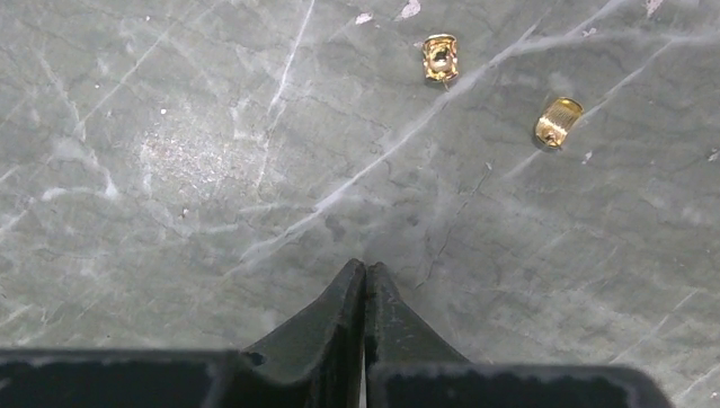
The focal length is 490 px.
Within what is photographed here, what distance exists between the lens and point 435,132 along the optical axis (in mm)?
144

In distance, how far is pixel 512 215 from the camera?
15.0cm

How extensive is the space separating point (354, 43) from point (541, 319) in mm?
107

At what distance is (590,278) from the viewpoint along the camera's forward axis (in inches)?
6.06

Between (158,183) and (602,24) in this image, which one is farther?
(158,183)

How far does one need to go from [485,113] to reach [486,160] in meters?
0.014

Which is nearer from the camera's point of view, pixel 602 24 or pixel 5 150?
pixel 602 24

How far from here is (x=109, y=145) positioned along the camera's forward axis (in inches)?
5.94

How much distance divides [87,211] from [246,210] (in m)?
0.051

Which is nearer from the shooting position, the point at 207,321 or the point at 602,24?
the point at 602,24

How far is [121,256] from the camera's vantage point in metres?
0.162

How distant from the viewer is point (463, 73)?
0.454 feet

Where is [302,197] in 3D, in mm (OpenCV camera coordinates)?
(-18, -2, 152)

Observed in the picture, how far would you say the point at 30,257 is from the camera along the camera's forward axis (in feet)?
0.537

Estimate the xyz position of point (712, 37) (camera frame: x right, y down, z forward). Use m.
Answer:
(0.099, -0.047, 0.131)

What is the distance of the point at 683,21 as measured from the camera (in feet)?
0.429

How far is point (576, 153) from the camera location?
14.3 cm

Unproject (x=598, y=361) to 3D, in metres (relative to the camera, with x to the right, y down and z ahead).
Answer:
(0.083, 0.055, 0.163)

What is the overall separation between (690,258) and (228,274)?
0.150 meters

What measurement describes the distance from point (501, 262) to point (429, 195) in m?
0.033
